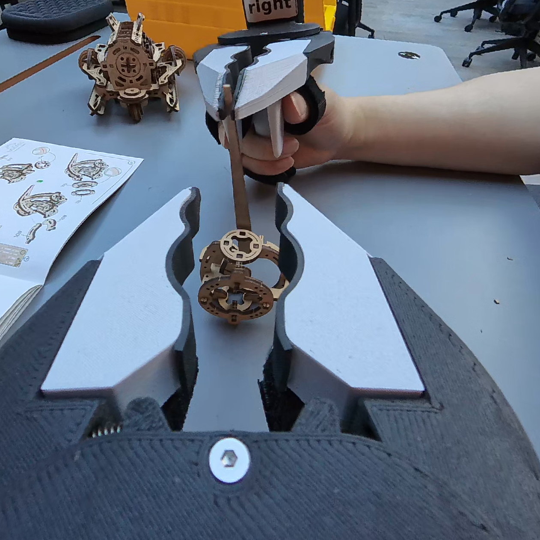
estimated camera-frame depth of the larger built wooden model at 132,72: 31.8cm.
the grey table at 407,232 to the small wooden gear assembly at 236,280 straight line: 16.3cm.
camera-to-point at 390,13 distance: 366.5cm.
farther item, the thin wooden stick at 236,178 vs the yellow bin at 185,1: The yellow bin.
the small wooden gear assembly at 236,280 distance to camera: 17.5cm.
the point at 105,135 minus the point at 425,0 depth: -382.1cm.
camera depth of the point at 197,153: 31.9cm.
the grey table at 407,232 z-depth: 27.6cm.
